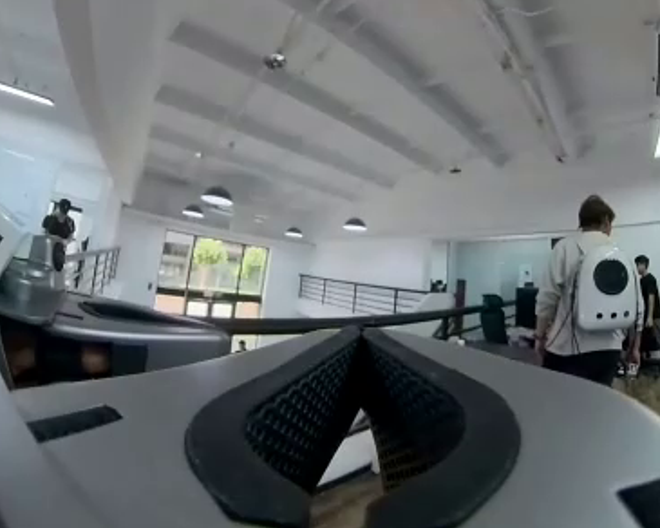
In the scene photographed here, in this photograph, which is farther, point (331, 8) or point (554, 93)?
point (554, 93)

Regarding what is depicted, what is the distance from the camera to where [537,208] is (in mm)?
3834

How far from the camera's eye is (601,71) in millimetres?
1491

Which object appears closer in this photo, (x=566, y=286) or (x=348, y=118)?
(x=566, y=286)

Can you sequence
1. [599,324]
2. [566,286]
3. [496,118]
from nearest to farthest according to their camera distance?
1. [599,324]
2. [566,286]
3. [496,118]

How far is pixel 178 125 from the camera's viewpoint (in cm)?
425.7

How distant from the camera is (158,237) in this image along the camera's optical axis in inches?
243.45

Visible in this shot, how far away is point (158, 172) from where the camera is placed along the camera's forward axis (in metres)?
5.916

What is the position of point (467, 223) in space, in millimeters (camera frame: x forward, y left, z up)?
(4887, -2701, 717)

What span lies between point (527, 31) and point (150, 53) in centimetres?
407.6

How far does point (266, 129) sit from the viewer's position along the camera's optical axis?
4.283m

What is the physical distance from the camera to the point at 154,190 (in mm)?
5957

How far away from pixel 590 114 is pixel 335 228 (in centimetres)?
601.7

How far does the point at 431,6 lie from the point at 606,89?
2.330 metres

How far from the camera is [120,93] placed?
8.089 ft

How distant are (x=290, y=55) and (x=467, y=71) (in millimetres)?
2088

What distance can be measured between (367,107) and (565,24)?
2733 mm

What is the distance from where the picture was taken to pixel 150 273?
6.181 meters

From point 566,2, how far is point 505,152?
3334 mm

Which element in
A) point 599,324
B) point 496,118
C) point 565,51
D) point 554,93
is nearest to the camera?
point 599,324

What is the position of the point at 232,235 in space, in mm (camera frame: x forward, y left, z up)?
(6458, 2361, 613)

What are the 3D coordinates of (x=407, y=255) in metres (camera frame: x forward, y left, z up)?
(5.835, -1.697, 0.142)

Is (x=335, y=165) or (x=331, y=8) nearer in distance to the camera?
(x=331, y=8)
